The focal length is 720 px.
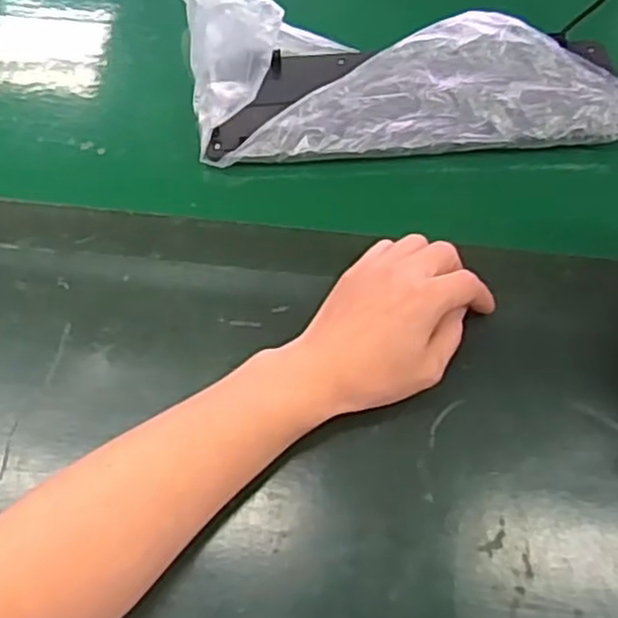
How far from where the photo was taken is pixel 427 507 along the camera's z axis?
0.484m

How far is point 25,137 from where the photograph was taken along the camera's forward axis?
58.8 cm

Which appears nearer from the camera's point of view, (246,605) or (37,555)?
(37,555)

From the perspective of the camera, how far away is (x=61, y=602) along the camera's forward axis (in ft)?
1.272

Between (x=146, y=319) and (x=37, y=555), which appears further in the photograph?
(x=146, y=319)

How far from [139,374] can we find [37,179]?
205 mm

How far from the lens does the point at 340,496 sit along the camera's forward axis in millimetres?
484

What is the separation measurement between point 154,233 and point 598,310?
33.5cm

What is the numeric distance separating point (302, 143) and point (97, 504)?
318 mm

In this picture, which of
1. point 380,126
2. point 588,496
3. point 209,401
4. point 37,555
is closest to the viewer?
point 37,555

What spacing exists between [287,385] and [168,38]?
358 millimetres

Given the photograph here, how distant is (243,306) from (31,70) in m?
0.305

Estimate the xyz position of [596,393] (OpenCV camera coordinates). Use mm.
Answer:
(197, 55, 523)

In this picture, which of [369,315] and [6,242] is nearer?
[369,315]

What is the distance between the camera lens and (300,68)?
627 millimetres

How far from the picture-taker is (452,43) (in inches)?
24.44

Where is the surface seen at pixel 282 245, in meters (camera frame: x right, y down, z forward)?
(-0.021, -0.050, 0.555)

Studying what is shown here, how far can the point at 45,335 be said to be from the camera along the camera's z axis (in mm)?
512

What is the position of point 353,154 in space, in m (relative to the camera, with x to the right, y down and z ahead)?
(0.037, -0.128, 0.587)

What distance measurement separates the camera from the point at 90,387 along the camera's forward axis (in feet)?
1.641

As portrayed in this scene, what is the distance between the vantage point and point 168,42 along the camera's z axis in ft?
2.055

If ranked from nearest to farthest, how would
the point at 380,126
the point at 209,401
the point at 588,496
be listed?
the point at 209,401, the point at 588,496, the point at 380,126

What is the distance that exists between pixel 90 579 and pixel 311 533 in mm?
140
